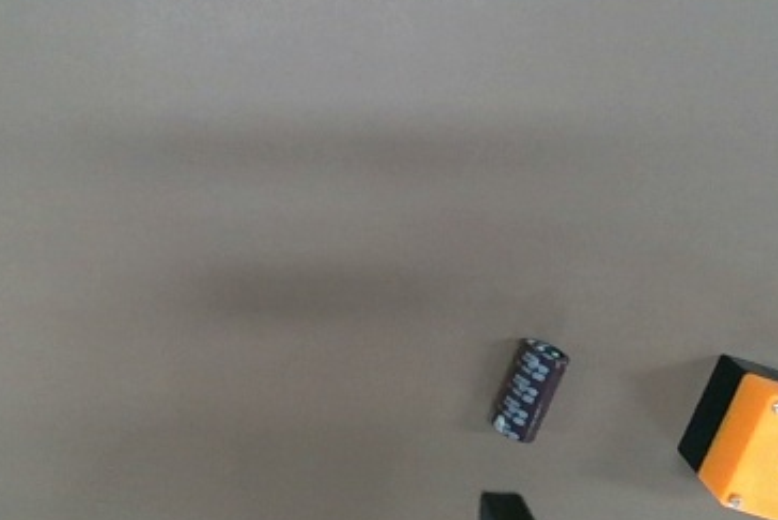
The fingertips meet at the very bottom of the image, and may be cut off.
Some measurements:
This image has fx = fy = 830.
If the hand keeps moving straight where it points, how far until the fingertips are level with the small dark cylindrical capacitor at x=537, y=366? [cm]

approximately 35.1 cm

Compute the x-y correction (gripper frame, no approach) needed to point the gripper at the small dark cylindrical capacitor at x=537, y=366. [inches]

6.5 in right, then 3.2 in down

